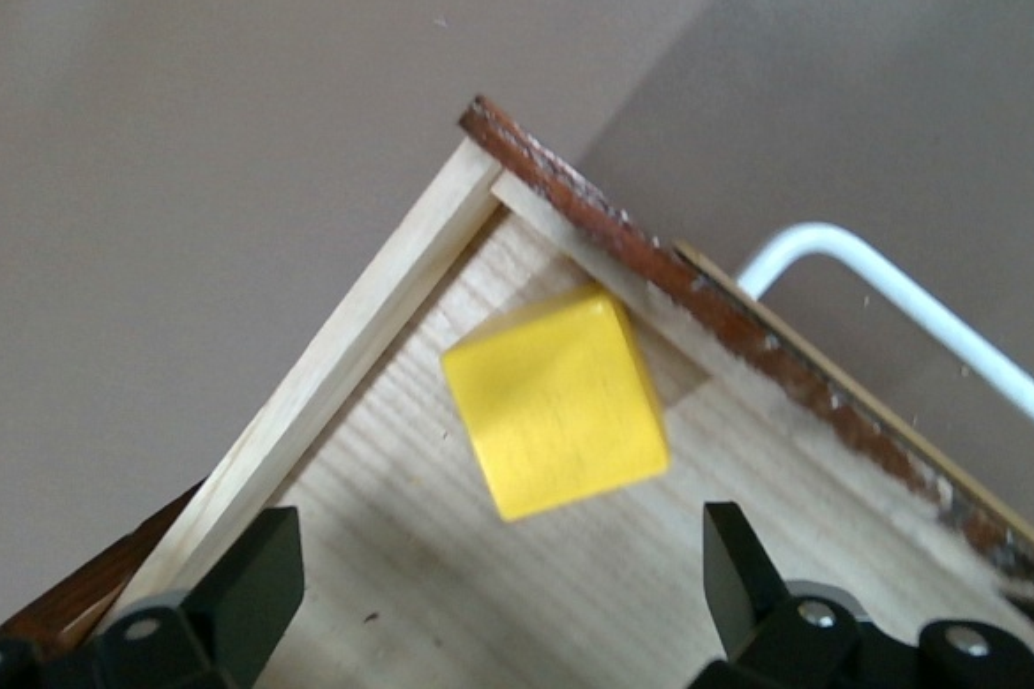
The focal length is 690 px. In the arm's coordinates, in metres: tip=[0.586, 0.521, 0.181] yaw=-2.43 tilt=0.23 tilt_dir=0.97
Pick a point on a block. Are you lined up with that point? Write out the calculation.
Block: at (554, 403)
Spot straight below the gripper: (523, 480)
Gap right in the image ~ 0.008 m
Gap up in the image ~ 0.022 m
Image right, in the arm's axes = (cos(yaw), sin(yaw)) = (cos(-2.43), sin(-2.43)) = (-0.757, -0.653)
Image up, in the arm's axes = (-sin(yaw), cos(yaw)) = (0.653, -0.757)
Move = gap right * image right + gap up * image up = 0.008 * (-0.757, -0.653) + 0.022 * (0.653, -0.757) = (0.008, -0.022) m
Target = tip + move = (0.586, 0.521) + (0.008, -0.022) = (0.594, 0.499) m
Distance to move = sqrt(0.008**2 + (-0.022)**2) = 0.023 m
Lined up (within 0.02 m)? 0.023 >= 0.02, so no
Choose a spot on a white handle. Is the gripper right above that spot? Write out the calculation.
White handle: at (934, 320)
Spot straight below the gripper: (523, 480)
Gap right in the image ~ 0.106 m
Gap up in the image ~ 0.040 m
Image right, in the arm's axes = (cos(yaw), sin(yaw)) = (cos(-2.43), sin(-2.43)) = (-0.757, -0.653)
Image up, in the arm's axes = (-sin(yaw), cos(yaw)) = (0.653, -0.757)
Move = gap right * image right + gap up * image up = 0.106 * (-0.757, -0.653) + 0.040 * (0.653, -0.757) = (-0.054, -0.099) m
Target = tip + move = (0.586, 0.521) + (-0.054, -0.099) = (0.532, 0.422) m
Distance to move = sqrt((-0.054)**2 + (-0.099)**2) = 0.113 m
Lined up (within 0.02 m)? 0.113 >= 0.02, so no
